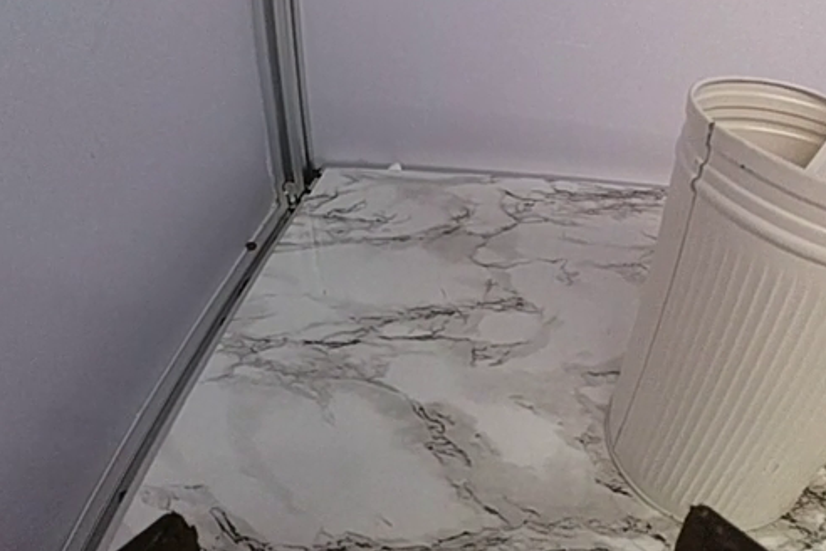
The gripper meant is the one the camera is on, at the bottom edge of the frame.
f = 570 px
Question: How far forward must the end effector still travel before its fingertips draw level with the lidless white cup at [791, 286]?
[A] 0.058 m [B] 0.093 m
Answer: [A]

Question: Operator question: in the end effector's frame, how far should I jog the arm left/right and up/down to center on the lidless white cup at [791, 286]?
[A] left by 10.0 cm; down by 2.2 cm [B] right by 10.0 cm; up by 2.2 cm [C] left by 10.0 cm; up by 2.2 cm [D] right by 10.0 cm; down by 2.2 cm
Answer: [B]

